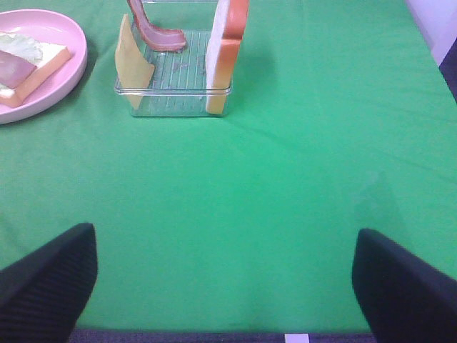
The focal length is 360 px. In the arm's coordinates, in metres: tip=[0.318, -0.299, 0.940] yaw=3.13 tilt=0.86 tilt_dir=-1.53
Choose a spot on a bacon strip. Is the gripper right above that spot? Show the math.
Bacon strip: at (16, 69)
Spot straight below the gripper: (237, 313)
Gap right in the image ~ -0.260 m
Gap up in the image ~ 0.273 m
Image right, in the arm's axes = (cos(yaw), sin(yaw)) = (cos(3.13), sin(3.13)) = (-1.000, 0.012)
Image up, in the arm's axes = (-sin(yaw), cos(yaw)) = (-0.012, -1.000)
Move = gap right * image right + gap up * image up = -0.260 * (-1.000, 0.012) + 0.273 * (-0.012, -1.000) = (0.257, -0.276) m
Goal = tip + move = (0.318, -0.299) + (0.257, -0.276) = (0.575, -0.575) m
Distance to move = sqrt(0.257**2 + (-0.276)**2) = 0.377 m
Lined up (within 0.02 m)? 0.377 >= 0.02, so no
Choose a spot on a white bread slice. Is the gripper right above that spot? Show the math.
White bread slice: at (230, 16)
Spot straight below the gripper: (237, 313)
Gap right in the image ~ 0.000 m
Gap up in the image ~ 0.253 m
Image right, in the arm's axes = (cos(yaw), sin(yaw)) = (cos(3.13), sin(3.13)) = (-1.000, 0.012)
Image up, in the arm's axes = (-sin(yaw), cos(yaw)) = (-0.012, -1.000)
Move = gap right * image right + gap up * image up = 0.000 * (-1.000, 0.012) + 0.253 * (-0.012, -1.000) = (-0.003, -0.253) m
Goal = tip + move = (0.318, -0.299) + (-0.003, -0.253) = (0.315, -0.552) m
Distance to move = sqrt((-0.003)**2 + (-0.253)**2) = 0.253 m
Lined up (within 0.02 m)? 0.253 >= 0.02, so no
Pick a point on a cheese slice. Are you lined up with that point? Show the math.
Cheese slice: at (136, 71)
Spot straight below the gripper: (237, 313)
Gap right in the image ~ -0.119 m
Gap up in the image ~ 0.275 m
Image right, in the arm's axes = (cos(yaw), sin(yaw)) = (cos(3.13), sin(3.13)) = (-1.000, 0.012)
Image up, in the arm's axes = (-sin(yaw), cos(yaw)) = (-0.012, -1.000)
Move = gap right * image right + gap up * image up = -0.119 * (-1.000, 0.012) + 0.275 * (-0.012, -1.000) = (0.116, -0.276) m
Goal = tip + move = (0.318, -0.299) + (0.116, -0.276) = (0.434, -0.575) m
Distance to move = sqrt(0.116**2 + (-0.276)**2) = 0.299 m
Lined up (within 0.02 m)? 0.299 >= 0.02, so no
